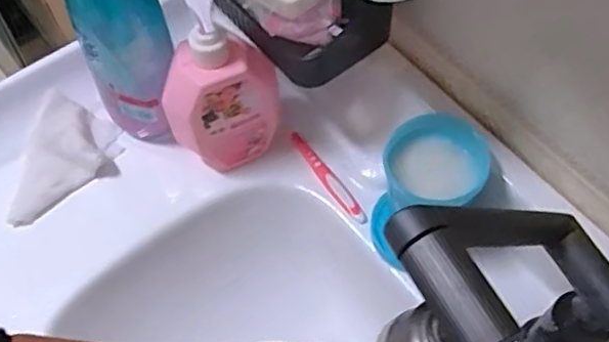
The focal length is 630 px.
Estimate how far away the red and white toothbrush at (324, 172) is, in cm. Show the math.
Edge pixels: (290, 133), (362, 223)
Real size across the view ≈ 10.6 cm
Size in pixels = √((362 − 290)² + (223 − 133)²) = 115 px
Depth = focal length × real size ÷ size in pixels = 630 × 10.6 ÷ 115 = 58.1 cm
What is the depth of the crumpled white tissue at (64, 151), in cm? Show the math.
Edge pixels: (57, 90), (15, 228)
Real size across the view ≈ 13.5 cm
Size in pixels = √((57 − 15)² + (228 − 90)²) = 144 px
Depth = focal length × real size ÷ size in pixels = 630 × 13.5 ÷ 144 = 59.1 cm
